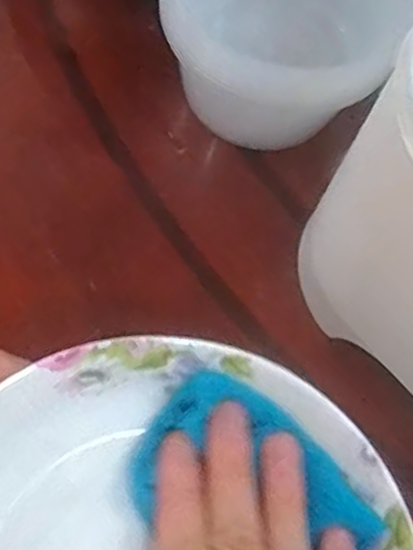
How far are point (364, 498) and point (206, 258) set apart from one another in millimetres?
136

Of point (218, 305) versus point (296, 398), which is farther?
point (218, 305)

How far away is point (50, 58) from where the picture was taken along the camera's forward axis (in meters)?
0.365

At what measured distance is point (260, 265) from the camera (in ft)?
1.097

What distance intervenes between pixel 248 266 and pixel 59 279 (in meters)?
0.092

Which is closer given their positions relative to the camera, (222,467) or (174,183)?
(222,467)

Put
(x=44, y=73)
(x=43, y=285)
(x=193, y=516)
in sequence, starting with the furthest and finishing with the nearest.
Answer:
1. (x=44, y=73)
2. (x=43, y=285)
3. (x=193, y=516)

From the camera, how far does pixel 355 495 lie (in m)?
0.243

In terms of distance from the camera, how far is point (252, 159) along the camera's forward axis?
0.360 m

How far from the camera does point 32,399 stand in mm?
225

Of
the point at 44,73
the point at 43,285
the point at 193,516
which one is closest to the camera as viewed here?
the point at 193,516

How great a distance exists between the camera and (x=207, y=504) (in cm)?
23.1

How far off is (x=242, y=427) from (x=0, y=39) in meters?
0.257

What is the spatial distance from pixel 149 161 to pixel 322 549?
19.9 cm

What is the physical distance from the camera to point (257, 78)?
1.078ft

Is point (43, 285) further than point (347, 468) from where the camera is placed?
Yes

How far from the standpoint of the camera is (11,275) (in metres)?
0.315

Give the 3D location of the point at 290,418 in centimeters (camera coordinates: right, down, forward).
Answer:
(2.9, 5.0, 24.0)

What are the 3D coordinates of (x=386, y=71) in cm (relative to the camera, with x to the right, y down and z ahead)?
(9.0, -10.2, 33.7)

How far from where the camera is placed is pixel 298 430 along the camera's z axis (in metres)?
0.242

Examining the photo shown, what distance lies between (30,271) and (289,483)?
0.507 ft

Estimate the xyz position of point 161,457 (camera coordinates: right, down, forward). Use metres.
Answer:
(-0.016, 0.064, 0.240)

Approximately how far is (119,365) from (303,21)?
196mm
